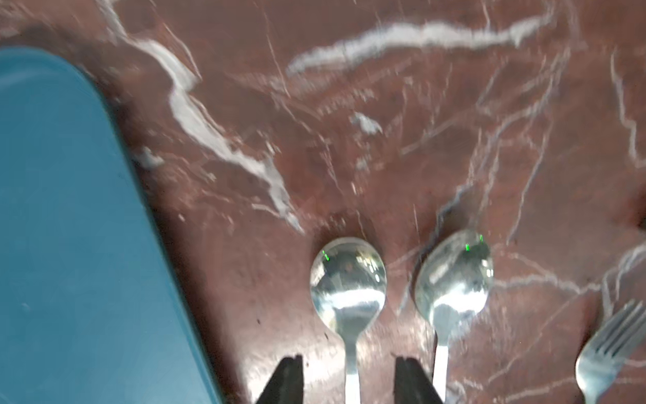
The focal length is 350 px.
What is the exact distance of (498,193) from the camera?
171mm

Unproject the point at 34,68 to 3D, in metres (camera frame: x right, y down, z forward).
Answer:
(-0.129, -0.056, 0.161)

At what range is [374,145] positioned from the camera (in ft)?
0.556

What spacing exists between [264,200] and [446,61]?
110 mm

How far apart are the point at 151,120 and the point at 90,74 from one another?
0.034 metres

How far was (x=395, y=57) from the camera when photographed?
0.163 metres

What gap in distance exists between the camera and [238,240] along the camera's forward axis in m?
0.177

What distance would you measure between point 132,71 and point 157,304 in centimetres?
10.4

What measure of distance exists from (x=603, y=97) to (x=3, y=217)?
295 mm

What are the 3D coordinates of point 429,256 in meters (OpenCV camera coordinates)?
(0.051, 0.024, 0.162)

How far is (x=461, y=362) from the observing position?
18.4cm

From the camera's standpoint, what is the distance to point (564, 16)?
0.520 ft

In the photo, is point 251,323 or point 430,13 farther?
point 251,323

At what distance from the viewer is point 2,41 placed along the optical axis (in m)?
0.167

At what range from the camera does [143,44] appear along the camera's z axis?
6.50 inches

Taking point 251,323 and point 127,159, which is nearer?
point 127,159

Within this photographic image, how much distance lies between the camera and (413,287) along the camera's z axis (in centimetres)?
17.9

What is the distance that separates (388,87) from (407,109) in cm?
1.4

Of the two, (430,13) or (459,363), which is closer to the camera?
(430,13)

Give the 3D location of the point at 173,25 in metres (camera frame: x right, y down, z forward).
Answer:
(-0.070, -0.078, 0.164)

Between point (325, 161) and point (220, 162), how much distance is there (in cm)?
5.1
